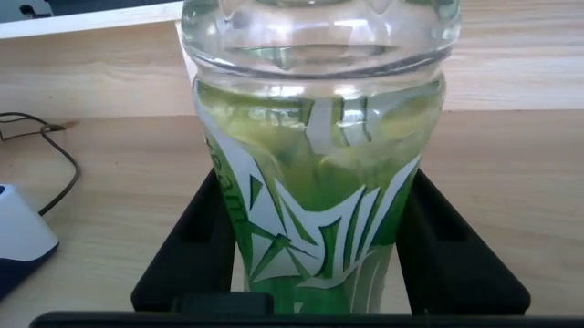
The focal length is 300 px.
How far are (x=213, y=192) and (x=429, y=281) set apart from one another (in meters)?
0.068

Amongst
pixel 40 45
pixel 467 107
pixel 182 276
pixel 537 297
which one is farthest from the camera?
pixel 40 45

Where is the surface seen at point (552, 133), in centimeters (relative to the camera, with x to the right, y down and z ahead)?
(28.4, -3.5, 32.8)

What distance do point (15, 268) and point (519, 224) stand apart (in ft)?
1.232

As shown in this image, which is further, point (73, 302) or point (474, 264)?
point (73, 302)

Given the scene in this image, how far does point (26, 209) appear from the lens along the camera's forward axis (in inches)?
9.04

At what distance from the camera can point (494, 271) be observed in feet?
0.233

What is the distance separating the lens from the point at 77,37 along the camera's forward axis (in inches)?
19.12

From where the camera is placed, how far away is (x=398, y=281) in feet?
0.638

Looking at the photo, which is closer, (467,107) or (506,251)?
(506,251)

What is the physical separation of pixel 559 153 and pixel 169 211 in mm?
384

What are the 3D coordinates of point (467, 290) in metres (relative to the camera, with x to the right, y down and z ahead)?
(0.039, 0.028, 0.067)

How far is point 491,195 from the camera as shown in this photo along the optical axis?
255 millimetres

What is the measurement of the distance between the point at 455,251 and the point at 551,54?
39.1 cm

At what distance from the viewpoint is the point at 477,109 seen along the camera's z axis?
1.294ft

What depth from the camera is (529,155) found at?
0.983ft

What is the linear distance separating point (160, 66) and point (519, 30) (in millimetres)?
484

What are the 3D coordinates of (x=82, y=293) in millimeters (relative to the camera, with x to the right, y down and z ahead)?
(-148, 91, 212)

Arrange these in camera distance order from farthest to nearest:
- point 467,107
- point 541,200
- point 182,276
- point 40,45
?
point 40,45
point 467,107
point 541,200
point 182,276

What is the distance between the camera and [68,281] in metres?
0.223

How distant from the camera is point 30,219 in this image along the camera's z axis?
0.232 m

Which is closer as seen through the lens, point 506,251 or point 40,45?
point 506,251

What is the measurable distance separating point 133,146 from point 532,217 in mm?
459
